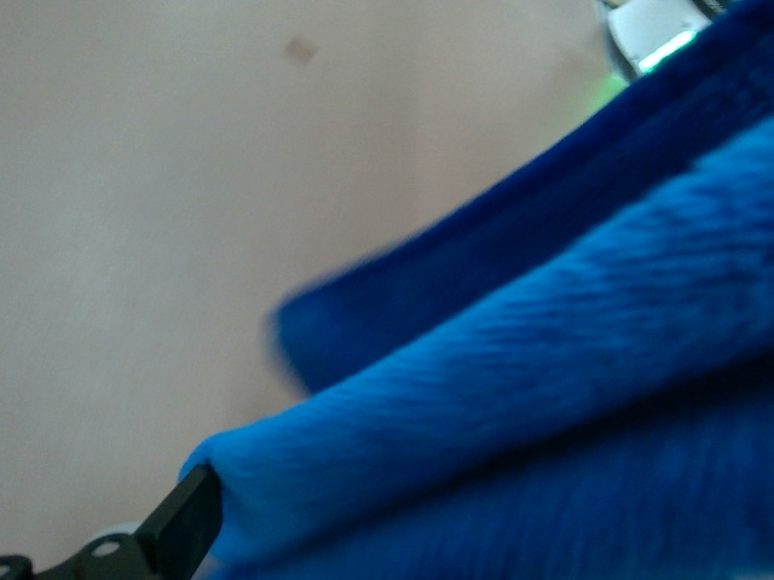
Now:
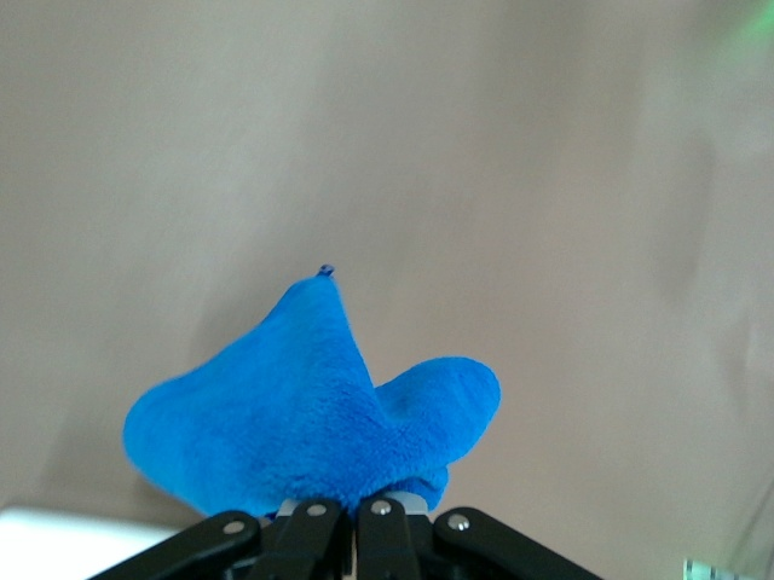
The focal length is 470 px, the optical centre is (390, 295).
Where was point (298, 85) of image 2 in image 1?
[62, 297]
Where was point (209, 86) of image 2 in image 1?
out of view
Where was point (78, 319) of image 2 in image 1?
out of view
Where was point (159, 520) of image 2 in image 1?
out of view
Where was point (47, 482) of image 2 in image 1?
out of view
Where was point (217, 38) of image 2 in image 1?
out of view
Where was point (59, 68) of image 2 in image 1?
out of view
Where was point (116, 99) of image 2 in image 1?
out of view
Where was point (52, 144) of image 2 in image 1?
out of view
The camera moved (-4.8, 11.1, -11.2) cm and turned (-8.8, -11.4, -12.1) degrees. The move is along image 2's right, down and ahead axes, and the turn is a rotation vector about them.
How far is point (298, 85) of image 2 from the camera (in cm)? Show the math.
Match in image 1: (62, 297)
Lens distortion: small
Without the rotation = (62, 297) rotated by (8.8, 11.4, 12.1) degrees = (193, 174)
Disparity in x = 193 - 298 = -105 px
Pixels from centre = 193 - 390 = -197 px
Depth = (focal length × move right - pixels from centre × move ahead) / disparity = (470 × (-4.8) - (-197) × (-11.2)) / (-105) = (-2256 - 2206.4) / (-105) = -4462.4 / (-105) = 42.5 cm
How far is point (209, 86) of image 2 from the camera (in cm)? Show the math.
Match in image 1: out of view, so can't triangulate
Depth ≈ 39.6 cm
